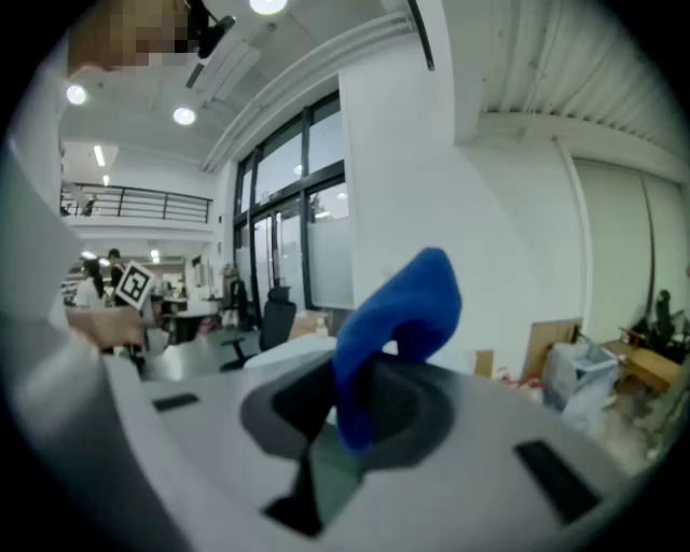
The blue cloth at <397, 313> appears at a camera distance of 0.08 meters.
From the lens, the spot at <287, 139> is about 2.69 meters away.
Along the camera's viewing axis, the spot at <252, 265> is 3.13 meters out.
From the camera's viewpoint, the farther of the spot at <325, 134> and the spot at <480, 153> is the spot at <325, 134>.
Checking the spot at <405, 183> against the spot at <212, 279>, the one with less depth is the spot at <405, 183>.
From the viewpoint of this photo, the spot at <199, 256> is 3.62 meters away.
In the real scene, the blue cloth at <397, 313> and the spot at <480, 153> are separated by 1.85 meters, point to point.
